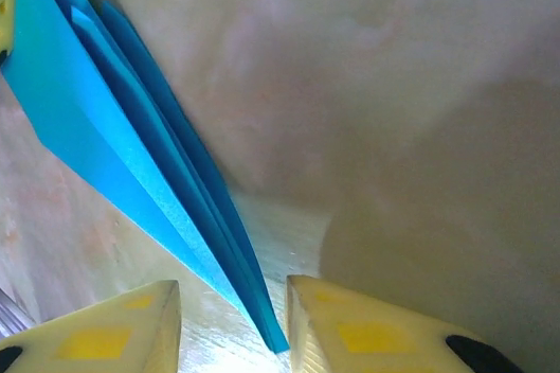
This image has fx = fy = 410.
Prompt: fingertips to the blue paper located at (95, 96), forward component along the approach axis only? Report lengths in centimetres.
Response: About 4.4cm.

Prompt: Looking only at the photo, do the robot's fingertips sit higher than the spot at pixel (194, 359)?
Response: Yes.

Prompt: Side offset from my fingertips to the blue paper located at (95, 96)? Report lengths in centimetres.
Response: 3.9cm left.

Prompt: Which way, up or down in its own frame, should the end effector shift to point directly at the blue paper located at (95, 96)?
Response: Up.

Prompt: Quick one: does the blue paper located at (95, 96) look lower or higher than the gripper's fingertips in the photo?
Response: Higher.

